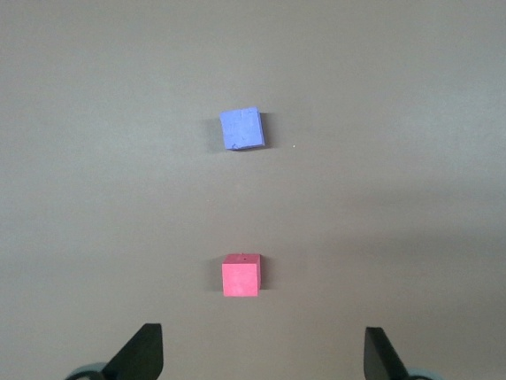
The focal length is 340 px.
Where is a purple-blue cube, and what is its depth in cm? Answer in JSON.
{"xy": [241, 130], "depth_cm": 54.6}
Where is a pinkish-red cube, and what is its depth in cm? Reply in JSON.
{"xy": [241, 275], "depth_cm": 59.8}
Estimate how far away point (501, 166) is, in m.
0.610
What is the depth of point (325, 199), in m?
0.622
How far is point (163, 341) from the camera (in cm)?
67.1
